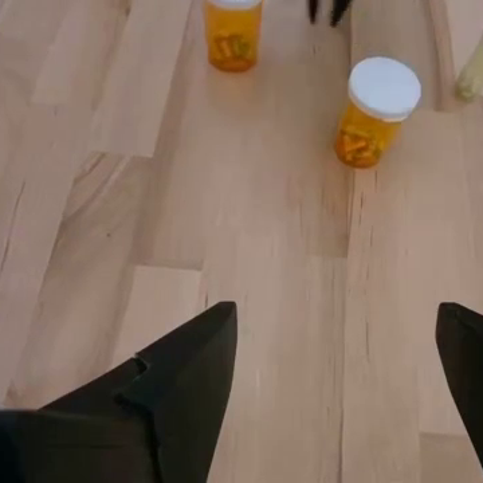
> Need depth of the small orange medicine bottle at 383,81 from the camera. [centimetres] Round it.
About 27 centimetres from the camera.
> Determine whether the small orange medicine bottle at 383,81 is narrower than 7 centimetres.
Yes
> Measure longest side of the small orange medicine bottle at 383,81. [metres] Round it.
Somewhere around 0.07 metres.
